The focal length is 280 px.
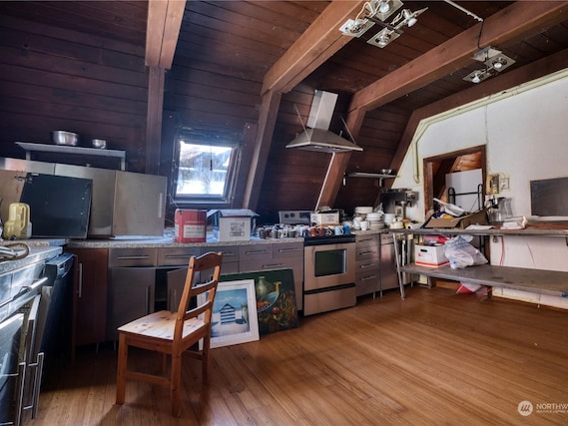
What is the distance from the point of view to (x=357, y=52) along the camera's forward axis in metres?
2.79

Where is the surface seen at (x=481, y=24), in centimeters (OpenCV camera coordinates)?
(166, -159, 242)

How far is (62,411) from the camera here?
4.88 ft

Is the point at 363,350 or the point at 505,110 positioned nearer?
the point at 363,350

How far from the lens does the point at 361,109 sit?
355 cm

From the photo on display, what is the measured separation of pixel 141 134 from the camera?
274 cm

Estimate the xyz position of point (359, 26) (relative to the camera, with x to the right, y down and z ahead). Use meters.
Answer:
(0.52, -1.30, 1.97)

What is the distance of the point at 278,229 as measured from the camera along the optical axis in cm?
312

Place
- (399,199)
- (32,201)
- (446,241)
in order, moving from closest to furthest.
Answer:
(32,201), (446,241), (399,199)

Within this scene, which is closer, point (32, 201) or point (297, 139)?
point (32, 201)

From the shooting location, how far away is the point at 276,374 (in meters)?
1.92

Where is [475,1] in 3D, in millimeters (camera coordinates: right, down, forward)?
(1464, -1620, 2205)

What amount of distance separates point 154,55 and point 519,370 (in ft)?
11.6

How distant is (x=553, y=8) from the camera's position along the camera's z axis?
6.57ft

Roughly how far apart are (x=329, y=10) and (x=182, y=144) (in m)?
1.90

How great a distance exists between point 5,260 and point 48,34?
2.12m

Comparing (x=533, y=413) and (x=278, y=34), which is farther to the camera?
(x=278, y=34)

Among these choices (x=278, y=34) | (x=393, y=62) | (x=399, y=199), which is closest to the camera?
(x=278, y=34)

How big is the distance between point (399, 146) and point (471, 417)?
3.68 meters

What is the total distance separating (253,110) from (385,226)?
2.38m

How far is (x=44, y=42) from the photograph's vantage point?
6.95 ft

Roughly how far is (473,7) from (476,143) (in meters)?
1.91

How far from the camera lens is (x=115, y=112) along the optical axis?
8.36 feet
